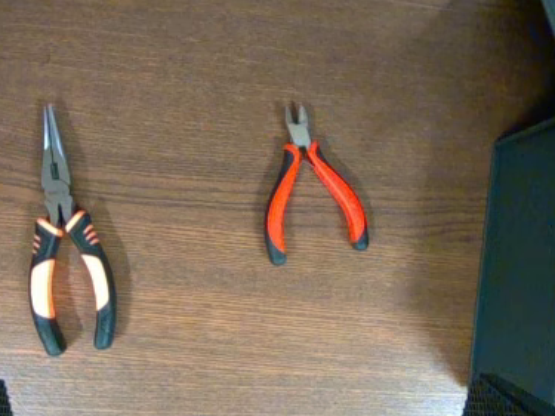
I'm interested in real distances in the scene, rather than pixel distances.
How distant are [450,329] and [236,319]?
15.3 cm

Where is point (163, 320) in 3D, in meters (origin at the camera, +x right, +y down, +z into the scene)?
(-0.078, 0.077, 0.320)

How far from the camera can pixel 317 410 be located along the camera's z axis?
1.078 feet

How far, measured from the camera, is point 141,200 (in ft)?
1.069

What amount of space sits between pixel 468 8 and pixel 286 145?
0.575 feet

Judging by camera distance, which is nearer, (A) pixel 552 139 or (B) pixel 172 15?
(A) pixel 552 139

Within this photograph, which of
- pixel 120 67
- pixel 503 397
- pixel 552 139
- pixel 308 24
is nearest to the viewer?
pixel 503 397

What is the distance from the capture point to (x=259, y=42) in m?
0.348

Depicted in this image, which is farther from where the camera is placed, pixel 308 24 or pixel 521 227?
pixel 308 24

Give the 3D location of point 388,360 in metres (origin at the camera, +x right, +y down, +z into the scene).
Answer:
(0.077, 0.107, 0.339)

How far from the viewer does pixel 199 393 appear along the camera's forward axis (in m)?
0.319

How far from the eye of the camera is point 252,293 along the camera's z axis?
0.330 meters

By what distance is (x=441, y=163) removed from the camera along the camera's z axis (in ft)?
1.174

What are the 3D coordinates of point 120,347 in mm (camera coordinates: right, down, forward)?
(-106, 94, 314)

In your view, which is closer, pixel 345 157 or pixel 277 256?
pixel 277 256

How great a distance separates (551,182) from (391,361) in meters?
0.154

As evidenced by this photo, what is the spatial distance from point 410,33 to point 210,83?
15.1 cm

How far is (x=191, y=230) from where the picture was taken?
0.328 m

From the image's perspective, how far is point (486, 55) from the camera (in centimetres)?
37.1

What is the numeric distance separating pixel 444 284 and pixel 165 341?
0.201m

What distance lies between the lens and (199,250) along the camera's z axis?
1.075ft

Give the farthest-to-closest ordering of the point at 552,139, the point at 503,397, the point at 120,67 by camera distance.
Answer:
1. the point at 120,67
2. the point at 552,139
3. the point at 503,397

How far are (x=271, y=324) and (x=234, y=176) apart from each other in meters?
0.106
